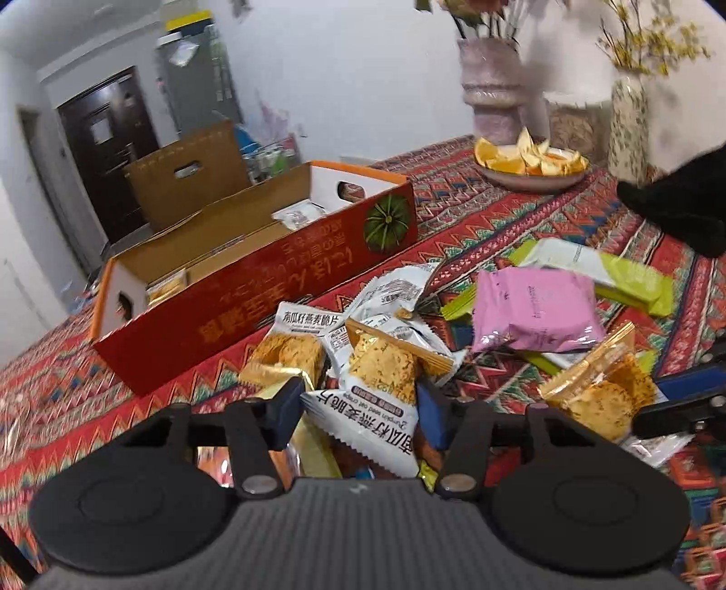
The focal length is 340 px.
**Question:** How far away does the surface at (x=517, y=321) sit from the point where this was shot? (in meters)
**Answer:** 0.178 meters or so.

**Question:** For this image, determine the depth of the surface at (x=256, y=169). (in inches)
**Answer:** 73.1 inches, roughly.

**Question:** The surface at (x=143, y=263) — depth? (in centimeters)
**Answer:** 39.1 centimeters.

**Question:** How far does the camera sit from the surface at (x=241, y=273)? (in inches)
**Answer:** That's 10.0 inches.

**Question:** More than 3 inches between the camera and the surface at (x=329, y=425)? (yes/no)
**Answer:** Yes.

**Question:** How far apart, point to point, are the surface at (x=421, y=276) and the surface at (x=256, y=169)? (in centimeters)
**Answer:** It comes to 189.8 centimeters.

